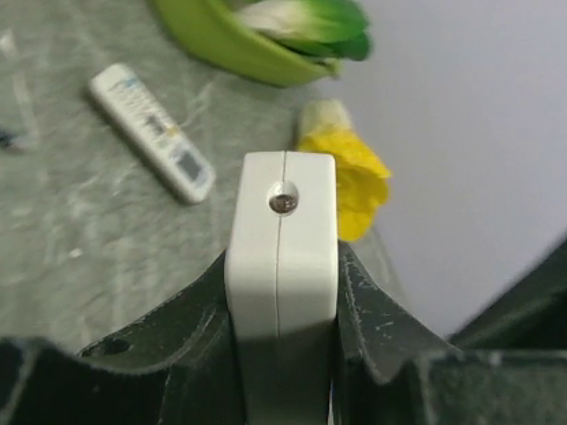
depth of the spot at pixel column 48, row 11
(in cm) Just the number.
43.9
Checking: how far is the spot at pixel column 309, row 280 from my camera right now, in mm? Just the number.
89
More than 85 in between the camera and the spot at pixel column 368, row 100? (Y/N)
N
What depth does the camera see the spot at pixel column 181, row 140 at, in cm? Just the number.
47.5
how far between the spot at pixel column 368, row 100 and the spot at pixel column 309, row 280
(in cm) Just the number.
87.6
